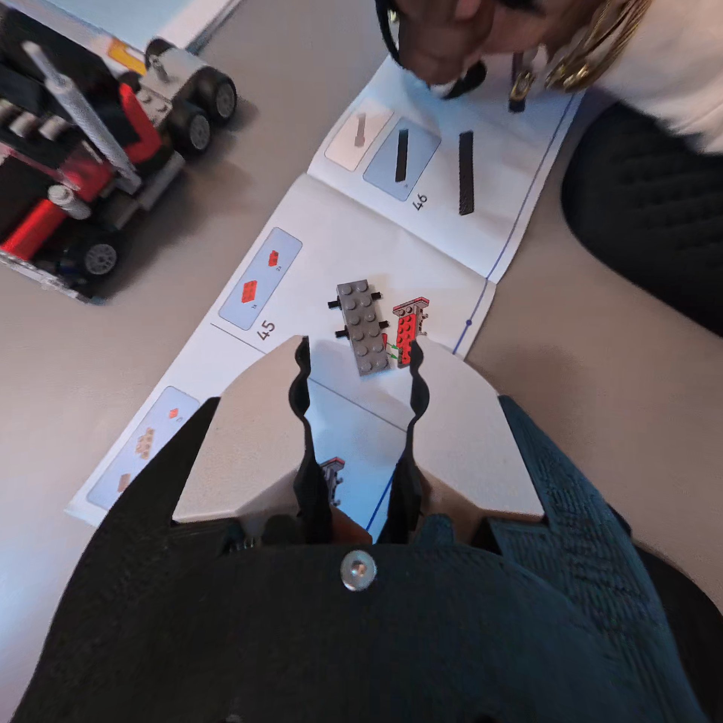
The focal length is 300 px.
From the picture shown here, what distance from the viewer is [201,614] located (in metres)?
0.045

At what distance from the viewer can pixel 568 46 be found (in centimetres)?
16.2

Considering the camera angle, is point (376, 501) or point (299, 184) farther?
point (299, 184)

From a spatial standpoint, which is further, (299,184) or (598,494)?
(299,184)

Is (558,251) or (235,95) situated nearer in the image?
(235,95)

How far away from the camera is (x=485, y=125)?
7.70 inches

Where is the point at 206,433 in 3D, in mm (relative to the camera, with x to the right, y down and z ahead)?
(-40, 19, 79)

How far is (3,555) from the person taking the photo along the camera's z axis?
0.123 metres

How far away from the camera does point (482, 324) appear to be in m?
0.173

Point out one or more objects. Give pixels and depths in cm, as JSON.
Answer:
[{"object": "open instruction booklet", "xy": [352, 242], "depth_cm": 16.9}, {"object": "black armrest", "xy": [644, 202], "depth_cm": 17.9}]

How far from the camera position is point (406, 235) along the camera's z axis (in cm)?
17.4

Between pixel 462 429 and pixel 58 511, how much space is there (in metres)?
0.168

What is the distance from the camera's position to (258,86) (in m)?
0.176

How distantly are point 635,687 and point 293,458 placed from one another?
6.4cm

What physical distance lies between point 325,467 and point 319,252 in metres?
0.113

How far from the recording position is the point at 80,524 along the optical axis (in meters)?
0.129

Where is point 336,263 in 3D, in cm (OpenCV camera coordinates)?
(-1.4, -5.3, 16.5)

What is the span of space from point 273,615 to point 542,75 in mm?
272
